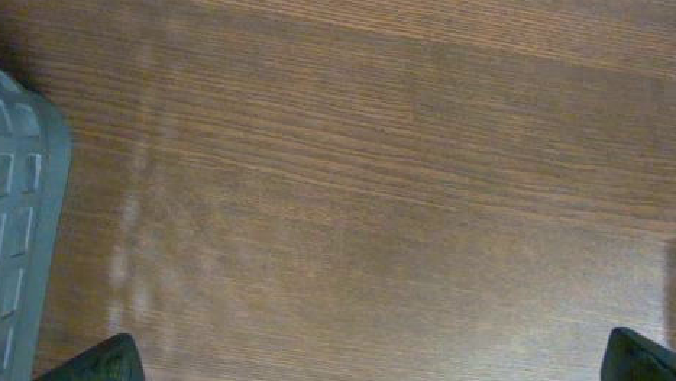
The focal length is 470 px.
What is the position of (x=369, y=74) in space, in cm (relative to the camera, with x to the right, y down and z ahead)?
(2.1, -7.5, 30.5)

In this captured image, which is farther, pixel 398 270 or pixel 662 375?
pixel 398 270

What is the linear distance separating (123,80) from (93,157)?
0.06 m

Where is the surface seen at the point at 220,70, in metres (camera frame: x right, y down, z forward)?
(-0.076, -0.079, 0.315)

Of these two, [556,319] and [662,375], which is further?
[556,319]

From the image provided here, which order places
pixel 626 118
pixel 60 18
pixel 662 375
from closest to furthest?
pixel 662 375 < pixel 626 118 < pixel 60 18

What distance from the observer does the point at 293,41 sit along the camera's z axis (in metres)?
0.31

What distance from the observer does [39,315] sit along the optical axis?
13.09 inches

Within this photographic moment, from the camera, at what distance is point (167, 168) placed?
0.32 metres

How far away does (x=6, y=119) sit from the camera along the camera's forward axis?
0.849 feet

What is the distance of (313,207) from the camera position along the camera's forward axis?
31.5 centimetres

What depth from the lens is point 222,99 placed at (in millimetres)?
316

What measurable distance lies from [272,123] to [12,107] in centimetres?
14.1

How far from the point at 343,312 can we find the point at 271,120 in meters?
0.14

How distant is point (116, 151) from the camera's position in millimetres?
325

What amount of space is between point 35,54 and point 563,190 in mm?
361

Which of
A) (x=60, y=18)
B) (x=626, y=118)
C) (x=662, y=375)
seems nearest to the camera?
(x=662, y=375)

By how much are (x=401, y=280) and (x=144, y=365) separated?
18.8 centimetres

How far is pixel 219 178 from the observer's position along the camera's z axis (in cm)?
32.0

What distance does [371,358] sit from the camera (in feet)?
1.04

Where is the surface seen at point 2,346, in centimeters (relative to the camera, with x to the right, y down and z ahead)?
(-19.6, 9.2, 29.0)

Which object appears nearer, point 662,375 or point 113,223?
point 662,375
